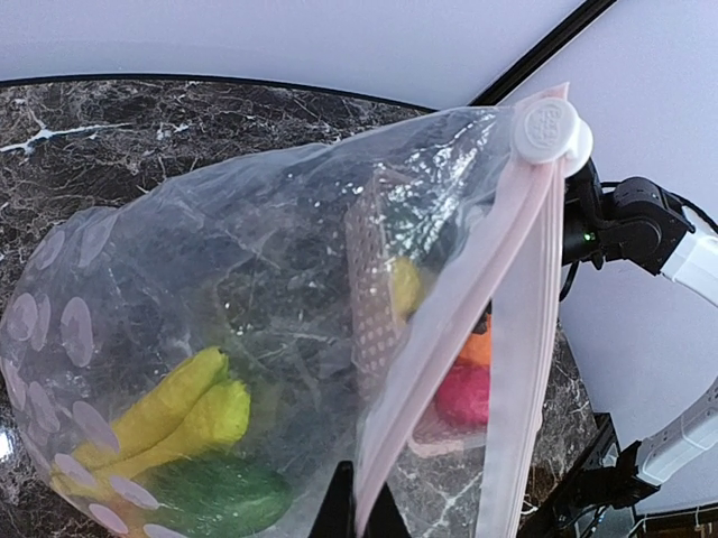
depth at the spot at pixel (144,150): 14 in
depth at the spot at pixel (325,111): 21 in
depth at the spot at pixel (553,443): 20 in
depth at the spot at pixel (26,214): 11 in
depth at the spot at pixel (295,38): 19 in
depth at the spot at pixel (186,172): 15 in
